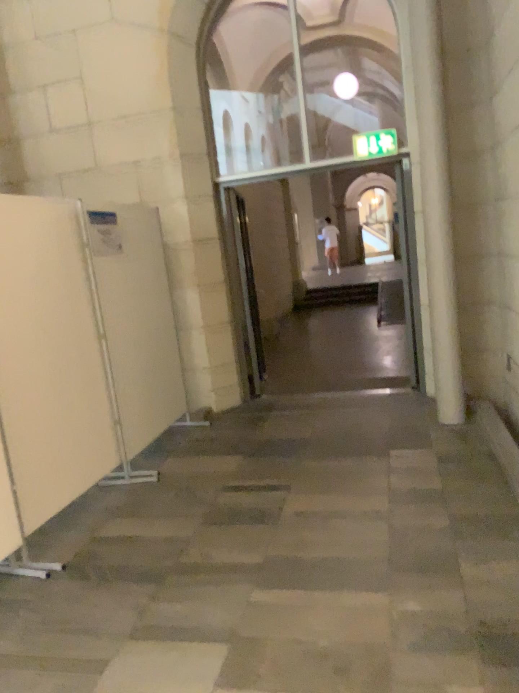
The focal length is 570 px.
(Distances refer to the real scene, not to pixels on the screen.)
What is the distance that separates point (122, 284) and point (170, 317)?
2.92 ft

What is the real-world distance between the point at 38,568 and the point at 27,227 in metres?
1.83

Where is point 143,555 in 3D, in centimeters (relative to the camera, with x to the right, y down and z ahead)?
(-60, 108, 292)

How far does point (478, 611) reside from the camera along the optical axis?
7.26ft

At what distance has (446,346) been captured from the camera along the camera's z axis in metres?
4.38

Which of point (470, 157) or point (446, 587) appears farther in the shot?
point (470, 157)

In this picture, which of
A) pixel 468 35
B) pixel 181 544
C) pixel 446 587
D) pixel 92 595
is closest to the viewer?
pixel 446 587

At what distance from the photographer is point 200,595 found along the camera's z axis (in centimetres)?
252

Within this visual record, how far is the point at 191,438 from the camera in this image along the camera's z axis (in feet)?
15.3

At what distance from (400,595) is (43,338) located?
7.56 ft

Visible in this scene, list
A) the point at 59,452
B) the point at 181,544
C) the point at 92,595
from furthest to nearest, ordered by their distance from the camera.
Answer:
1. the point at 59,452
2. the point at 181,544
3. the point at 92,595

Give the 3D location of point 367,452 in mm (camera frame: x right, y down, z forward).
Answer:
(753, 756, 3984)

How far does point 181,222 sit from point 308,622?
3.61m

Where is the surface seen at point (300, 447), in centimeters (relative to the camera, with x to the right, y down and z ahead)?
(30, 76, 423)

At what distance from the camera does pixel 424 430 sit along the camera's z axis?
14.0 feet

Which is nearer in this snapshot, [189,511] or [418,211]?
[189,511]

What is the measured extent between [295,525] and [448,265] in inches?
91.5

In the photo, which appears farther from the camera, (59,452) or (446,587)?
(59,452)

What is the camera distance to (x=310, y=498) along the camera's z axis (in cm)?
337

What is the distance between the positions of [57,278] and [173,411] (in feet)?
6.03

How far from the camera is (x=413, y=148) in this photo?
4129 mm

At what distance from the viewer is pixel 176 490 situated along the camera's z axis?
146 inches

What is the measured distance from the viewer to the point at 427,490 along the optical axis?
3.28m
